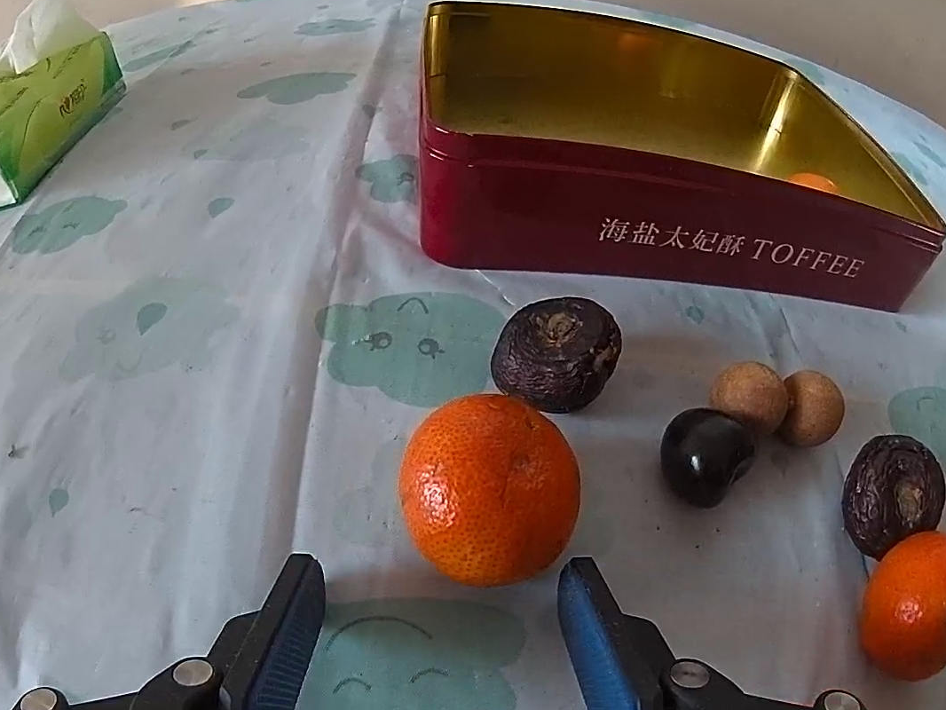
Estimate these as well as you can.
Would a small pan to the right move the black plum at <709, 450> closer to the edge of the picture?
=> no
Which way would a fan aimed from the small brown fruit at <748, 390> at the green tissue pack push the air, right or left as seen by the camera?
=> left
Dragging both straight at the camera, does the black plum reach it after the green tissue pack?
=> no
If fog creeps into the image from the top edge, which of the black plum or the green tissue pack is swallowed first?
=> the green tissue pack
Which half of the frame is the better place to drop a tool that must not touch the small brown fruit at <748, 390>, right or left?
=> left
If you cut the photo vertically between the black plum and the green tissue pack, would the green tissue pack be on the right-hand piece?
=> no
